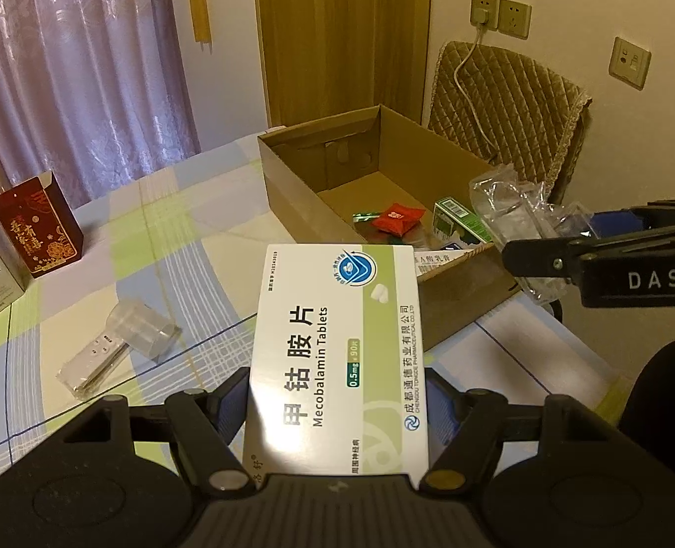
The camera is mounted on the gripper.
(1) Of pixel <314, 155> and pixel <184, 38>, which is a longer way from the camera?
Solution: Looks like pixel <184, 38>.
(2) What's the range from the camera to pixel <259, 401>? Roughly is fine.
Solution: I'd say 5 inches.
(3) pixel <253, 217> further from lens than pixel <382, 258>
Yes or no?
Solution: Yes.
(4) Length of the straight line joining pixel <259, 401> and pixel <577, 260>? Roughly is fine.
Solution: Best guess: 5 inches.
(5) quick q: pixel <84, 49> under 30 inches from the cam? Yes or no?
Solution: No.
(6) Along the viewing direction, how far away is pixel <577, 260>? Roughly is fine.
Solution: Its depth is about 5 inches.
